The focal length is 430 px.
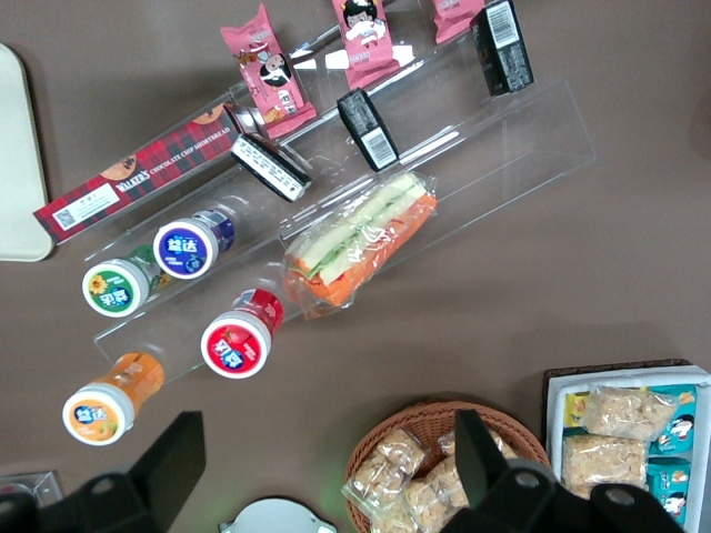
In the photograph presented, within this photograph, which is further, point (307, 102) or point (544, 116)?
point (544, 116)

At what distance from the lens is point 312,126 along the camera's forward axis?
50.8 centimetres

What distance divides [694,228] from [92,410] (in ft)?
2.33

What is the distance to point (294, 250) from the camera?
33.5 cm

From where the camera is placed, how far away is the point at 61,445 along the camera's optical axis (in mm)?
658

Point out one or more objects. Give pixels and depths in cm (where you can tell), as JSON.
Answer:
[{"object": "acrylic shelf", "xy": [522, 146]}, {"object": "tartan biscuit box", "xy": [133, 177], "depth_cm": 42.9}]

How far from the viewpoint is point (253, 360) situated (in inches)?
13.85

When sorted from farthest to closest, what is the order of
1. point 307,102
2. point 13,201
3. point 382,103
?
point 13,201 → point 382,103 → point 307,102

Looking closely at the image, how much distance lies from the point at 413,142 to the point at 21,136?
485 millimetres

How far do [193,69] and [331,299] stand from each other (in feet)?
1.20

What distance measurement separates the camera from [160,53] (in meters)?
0.50

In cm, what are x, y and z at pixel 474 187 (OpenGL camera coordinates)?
(14.4, 10.1, -53.8)

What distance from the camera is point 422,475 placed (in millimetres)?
612

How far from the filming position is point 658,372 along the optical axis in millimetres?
569

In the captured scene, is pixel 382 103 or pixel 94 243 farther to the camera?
pixel 94 243

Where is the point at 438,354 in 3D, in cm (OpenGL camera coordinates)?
(10.9, -12.4, -60.5)

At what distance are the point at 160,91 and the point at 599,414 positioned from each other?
0.68 m

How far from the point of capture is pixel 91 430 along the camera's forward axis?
37.1 cm
